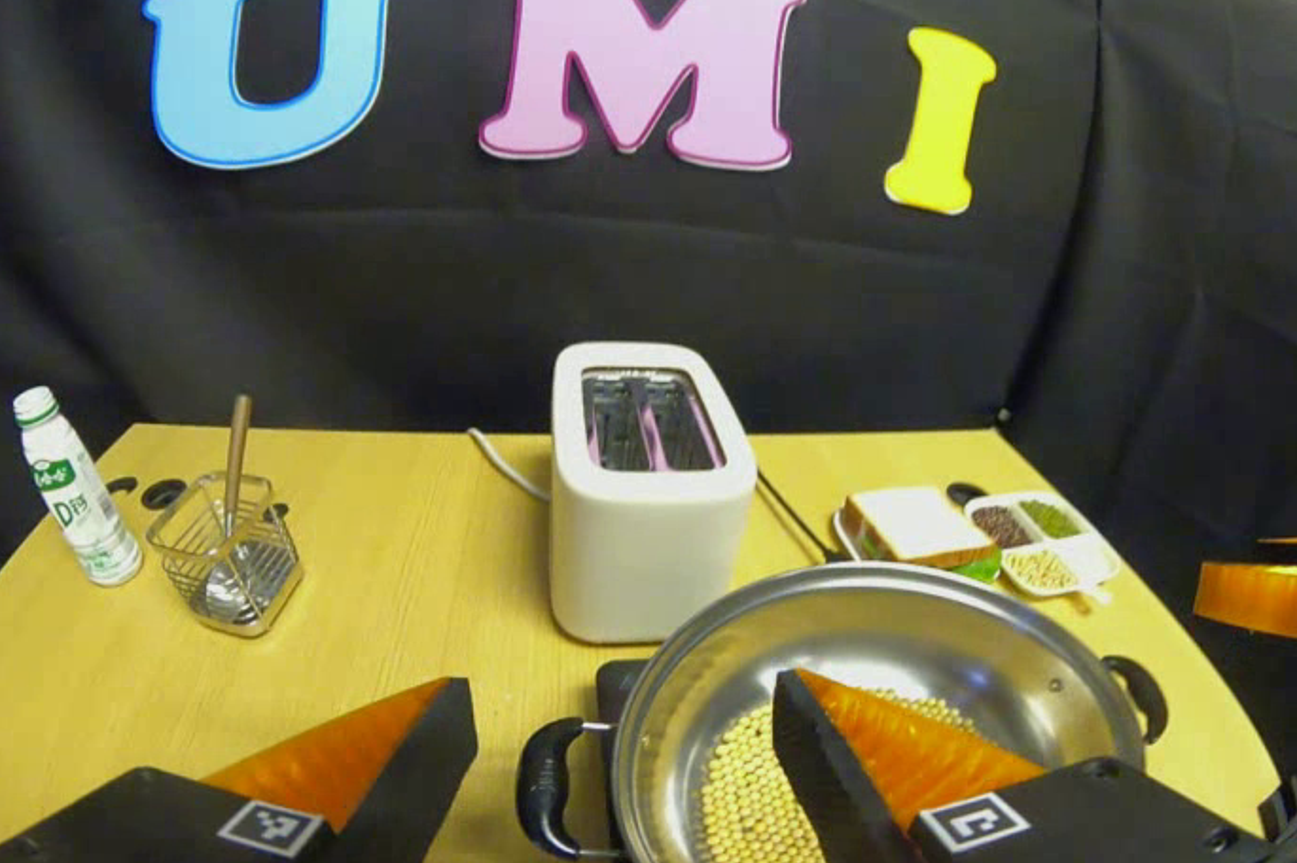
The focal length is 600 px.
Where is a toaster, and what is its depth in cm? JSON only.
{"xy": [648, 434], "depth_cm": 39.8}
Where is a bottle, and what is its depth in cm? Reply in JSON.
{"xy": [101, 544], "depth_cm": 36.5}
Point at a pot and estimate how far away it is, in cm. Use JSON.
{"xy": [900, 629], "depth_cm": 29.2}
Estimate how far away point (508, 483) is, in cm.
59.4
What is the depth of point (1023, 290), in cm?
76.5
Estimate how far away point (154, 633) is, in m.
0.351
